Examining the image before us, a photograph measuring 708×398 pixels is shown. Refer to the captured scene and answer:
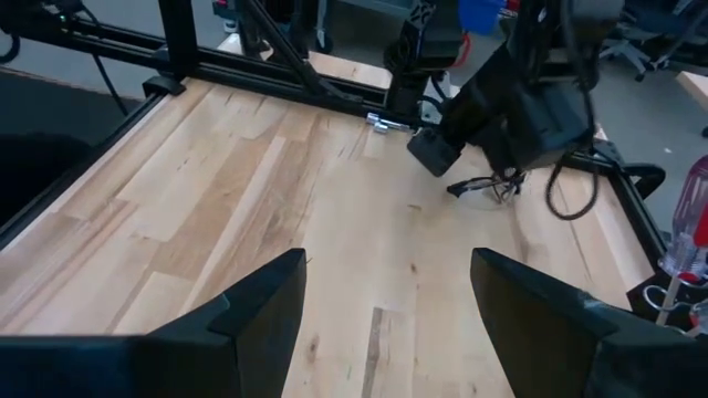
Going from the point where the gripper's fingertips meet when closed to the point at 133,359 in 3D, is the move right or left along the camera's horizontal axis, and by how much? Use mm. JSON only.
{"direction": "left", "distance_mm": 32}

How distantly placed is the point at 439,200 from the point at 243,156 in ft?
0.890

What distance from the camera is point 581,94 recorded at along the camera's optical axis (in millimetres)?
330

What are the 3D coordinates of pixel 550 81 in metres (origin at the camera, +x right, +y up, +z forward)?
(0.180, 0.110, 0.329)

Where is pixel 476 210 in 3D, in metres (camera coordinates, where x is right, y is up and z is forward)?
(0.165, -0.014, 0.488)

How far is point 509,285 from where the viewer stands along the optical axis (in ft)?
0.276

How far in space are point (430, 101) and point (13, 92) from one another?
1.918m

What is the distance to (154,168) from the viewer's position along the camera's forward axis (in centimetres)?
44.0

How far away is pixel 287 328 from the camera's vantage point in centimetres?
8.6

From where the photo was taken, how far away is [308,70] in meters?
0.555

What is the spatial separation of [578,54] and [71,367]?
37.3 centimetres

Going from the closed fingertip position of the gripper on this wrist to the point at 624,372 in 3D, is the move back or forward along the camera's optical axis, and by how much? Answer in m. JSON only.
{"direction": "back", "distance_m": 0.055}

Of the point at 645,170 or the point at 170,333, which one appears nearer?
the point at 170,333

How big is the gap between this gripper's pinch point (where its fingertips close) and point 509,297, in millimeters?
36

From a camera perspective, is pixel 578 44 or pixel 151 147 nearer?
pixel 578 44

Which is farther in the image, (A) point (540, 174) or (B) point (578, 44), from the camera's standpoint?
(A) point (540, 174)

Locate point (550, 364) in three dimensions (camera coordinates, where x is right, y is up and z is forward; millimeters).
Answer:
(39, -32, 70)

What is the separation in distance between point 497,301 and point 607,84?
3.672 meters

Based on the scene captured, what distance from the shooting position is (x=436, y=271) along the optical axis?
1.339 ft

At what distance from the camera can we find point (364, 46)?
2441mm

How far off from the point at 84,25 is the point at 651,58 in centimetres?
430.7

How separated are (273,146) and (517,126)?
315 millimetres

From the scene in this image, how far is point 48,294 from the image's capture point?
318mm

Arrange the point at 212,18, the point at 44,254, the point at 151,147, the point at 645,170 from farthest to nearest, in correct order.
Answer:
the point at 212,18
the point at 645,170
the point at 151,147
the point at 44,254

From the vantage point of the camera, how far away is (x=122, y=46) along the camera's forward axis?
586mm

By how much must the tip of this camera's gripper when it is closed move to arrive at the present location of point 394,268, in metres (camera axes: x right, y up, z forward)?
(0.033, -0.057, 0.293)

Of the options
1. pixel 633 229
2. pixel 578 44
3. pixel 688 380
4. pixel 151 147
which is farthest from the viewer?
pixel 633 229
